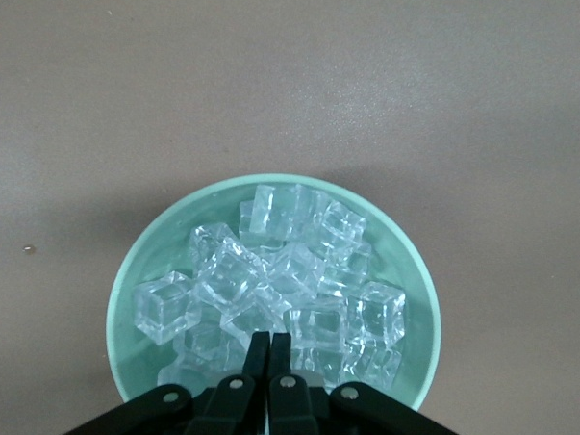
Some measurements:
[INFO] d(the spot at pixel [354, 346], the pale green bowl at [415, 265]): 4.6 cm
[INFO] the ice at [277, 286] range from camera: 16.5 cm
